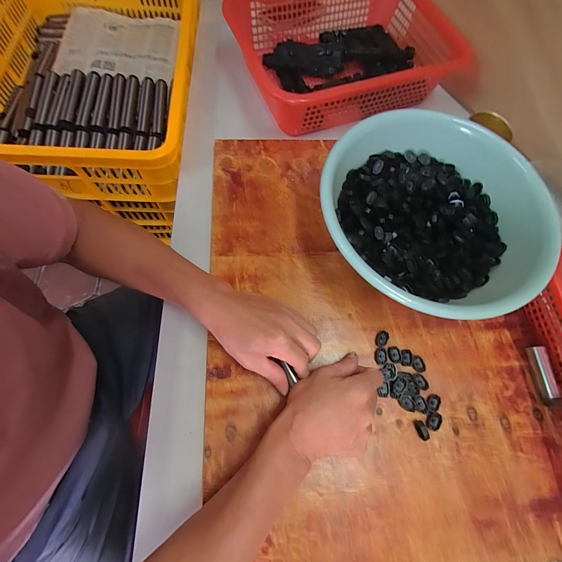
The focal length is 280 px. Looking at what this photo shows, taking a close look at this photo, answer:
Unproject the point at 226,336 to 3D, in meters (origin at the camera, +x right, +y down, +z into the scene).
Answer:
(-0.061, 0.062, 0.321)

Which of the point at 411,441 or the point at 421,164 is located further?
the point at 421,164

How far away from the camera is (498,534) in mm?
323

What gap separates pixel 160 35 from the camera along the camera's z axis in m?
0.677

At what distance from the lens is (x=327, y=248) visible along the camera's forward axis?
433 millimetres

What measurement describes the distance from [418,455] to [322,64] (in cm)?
68.4

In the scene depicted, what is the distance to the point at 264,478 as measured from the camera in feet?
0.906

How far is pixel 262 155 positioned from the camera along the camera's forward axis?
483 mm

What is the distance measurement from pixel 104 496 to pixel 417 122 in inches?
29.70

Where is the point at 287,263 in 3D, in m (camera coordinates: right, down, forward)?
(0.010, -0.027, 0.422)

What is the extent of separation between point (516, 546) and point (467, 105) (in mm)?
756

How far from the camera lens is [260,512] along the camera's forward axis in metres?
0.265

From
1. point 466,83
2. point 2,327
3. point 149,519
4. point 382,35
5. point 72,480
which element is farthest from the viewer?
point 382,35

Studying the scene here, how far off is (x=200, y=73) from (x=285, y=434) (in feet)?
2.302

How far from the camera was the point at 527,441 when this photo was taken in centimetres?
35.6

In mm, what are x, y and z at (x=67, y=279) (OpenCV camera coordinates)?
(-763, -7, 1032)

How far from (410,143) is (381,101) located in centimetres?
13.3

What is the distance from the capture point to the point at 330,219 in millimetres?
335

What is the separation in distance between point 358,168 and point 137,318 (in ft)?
1.572

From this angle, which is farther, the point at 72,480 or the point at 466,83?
the point at 466,83

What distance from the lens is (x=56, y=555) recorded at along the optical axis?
16.84 inches

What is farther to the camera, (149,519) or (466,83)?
(466,83)

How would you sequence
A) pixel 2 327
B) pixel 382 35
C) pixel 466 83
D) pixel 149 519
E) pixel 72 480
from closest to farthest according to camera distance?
1. pixel 2 327
2. pixel 149 519
3. pixel 72 480
4. pixel 466 83
5. pixel 382 35
